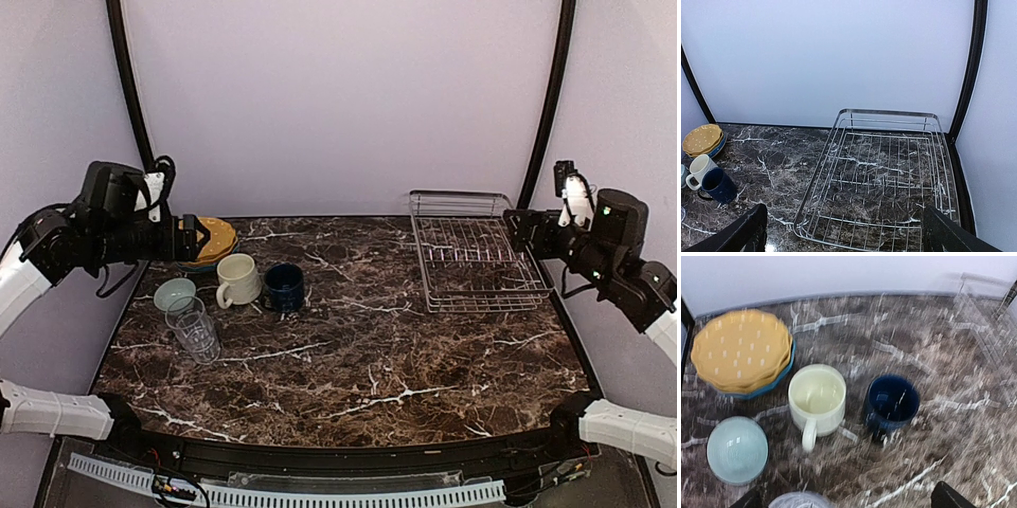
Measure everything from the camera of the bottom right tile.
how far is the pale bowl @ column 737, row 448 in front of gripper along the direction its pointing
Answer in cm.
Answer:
Around 20 cm.
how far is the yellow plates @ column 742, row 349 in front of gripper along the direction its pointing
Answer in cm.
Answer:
Around 31 cm.
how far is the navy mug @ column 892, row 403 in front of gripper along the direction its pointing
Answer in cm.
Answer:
Around 30 cm.
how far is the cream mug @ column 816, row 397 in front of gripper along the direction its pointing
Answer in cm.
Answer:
Around 24 cm.
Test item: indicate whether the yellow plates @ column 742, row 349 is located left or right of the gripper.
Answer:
Left.
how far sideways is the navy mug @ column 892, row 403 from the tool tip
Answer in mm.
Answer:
86 mm to the right.
